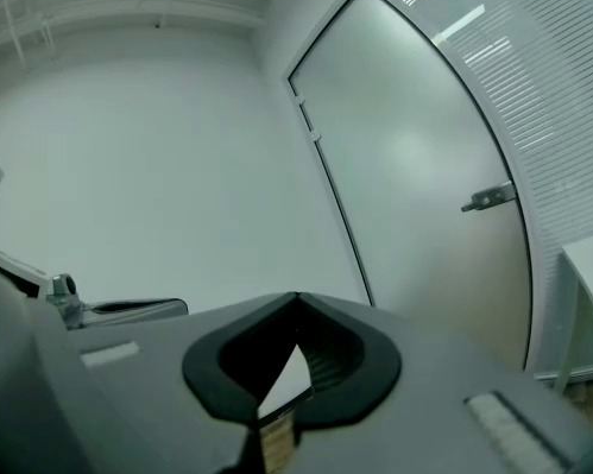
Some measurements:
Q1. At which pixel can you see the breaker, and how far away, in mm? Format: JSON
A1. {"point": null, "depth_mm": null}

